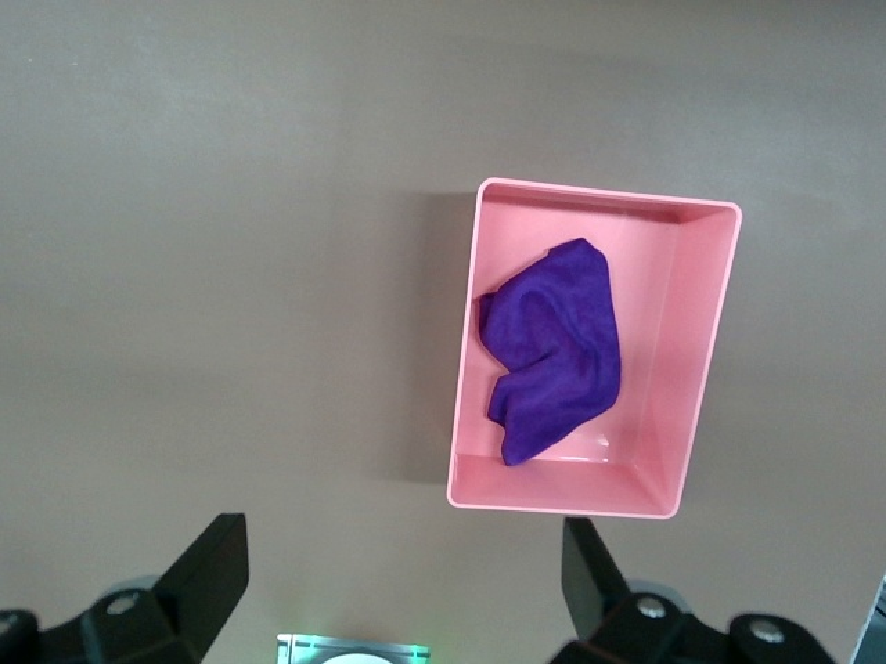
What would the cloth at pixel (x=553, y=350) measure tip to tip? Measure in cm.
about 20.8 centimetres
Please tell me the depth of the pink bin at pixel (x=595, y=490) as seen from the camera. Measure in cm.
about 58.0 centimetres
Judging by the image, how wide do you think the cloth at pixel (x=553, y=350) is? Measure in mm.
about 137 millimetres
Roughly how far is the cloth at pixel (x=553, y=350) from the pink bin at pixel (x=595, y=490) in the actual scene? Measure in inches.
about 6.3 inches
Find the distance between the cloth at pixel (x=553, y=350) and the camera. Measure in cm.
about 56.5 centimetres
